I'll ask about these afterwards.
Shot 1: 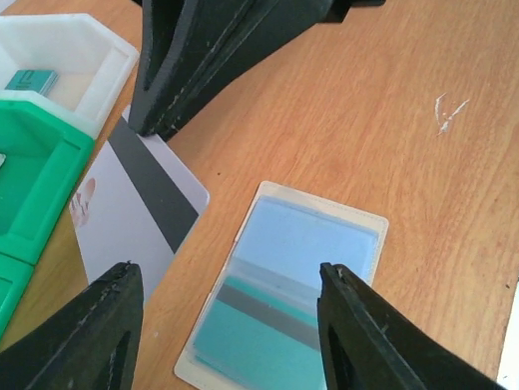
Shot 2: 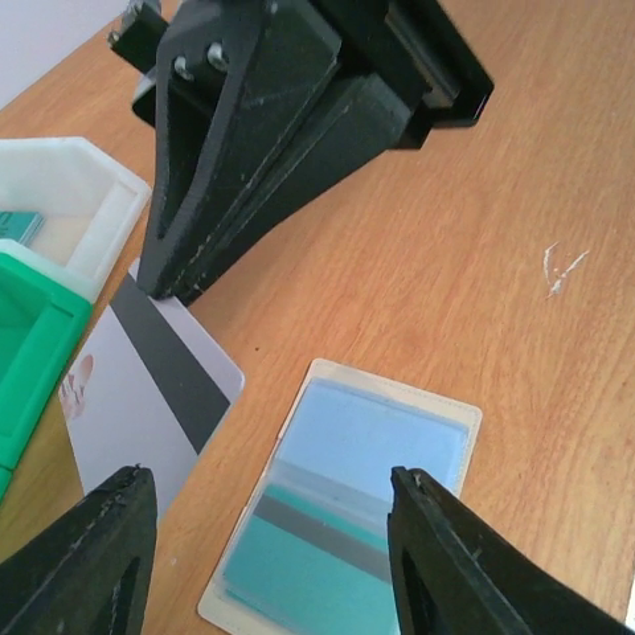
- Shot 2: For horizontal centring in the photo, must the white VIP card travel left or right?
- right
